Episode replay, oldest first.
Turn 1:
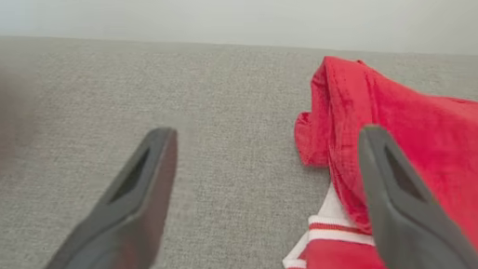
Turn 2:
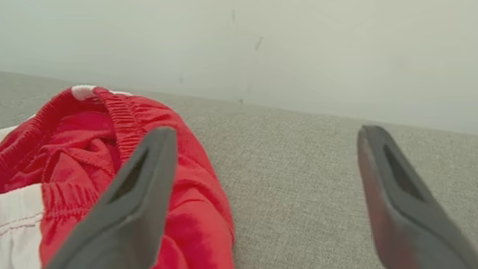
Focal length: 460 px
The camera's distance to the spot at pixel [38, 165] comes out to 28.6 cm.
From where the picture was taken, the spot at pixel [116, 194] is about 9.1 cm away.
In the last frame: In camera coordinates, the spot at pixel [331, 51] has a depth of 53.9 cm.
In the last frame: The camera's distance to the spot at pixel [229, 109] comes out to 42.8 cm.
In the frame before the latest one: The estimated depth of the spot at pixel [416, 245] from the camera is 7.4 cm.
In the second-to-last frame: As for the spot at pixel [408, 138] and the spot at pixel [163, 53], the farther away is the spot at pixel [163, 53].
